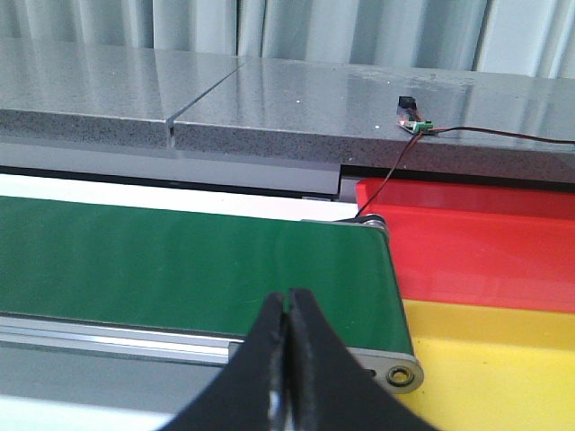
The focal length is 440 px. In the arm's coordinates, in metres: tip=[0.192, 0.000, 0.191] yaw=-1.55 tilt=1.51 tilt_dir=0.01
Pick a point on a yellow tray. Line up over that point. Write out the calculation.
Yellow tray: at (498, 364)
Spot straight below the gripper: below the image
Offset right in the image ≈ 0.166 m
Offset up in the image ≈ 0.174 m
Image right, in the arm's axes = (cos(yaw), sin(yaw)) = (cos(-1.55), sin(-1.55)) = (0.021, -1.000)
Image up, in the arm's axes = (-sin(yaw), cos(yaw)) = (1.000, 0.021)
Move = offset right × image right + offset up × image up = 0.166 × (0.021, -1.000) + 0.174 × (1.000, 0.021) = (0.177, -0.162) m
Target = tip + move = (0.192, 0.000) + (0.177, -0.162) = (0.369, -0.162) m
Distance to move = √(0.177² + (-0.162)²) = 0.240 m
Lined up before the move (within 0.02 m)? 0.240 ≥ 0.02, so no
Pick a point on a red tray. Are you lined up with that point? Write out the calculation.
Red tray: at (470, 244)
Spot straight below the gripper: below the image
Offset right in the image ≈ 0.212 m
Offset up in the image ≈ 0.357 m
Image right, in the arm's axes = (cos(yaw), sin(yaw)) = (cos(-1.55), sin(-1.55)) = (0.021, -1.000)
Image up, in the arm's axes = (-sin(yaw), cos(yaw)) = (1.000, 0.021)
Move = offset right × image right + offset up × image up = 0.212 × (0.021, -1.000) + 0.357 × (1.000, 0.021) = (0.361, -0.205) m
Target = tip + move = (0.192, 0.000) + (0.361, -0.205) = (0.553, -0.205) m
Distance to move = √(0.361² + (-0.205)²) = 0.415 m
Lined up (within 0.02 m)? 0.415 ≥ 0.02, so no
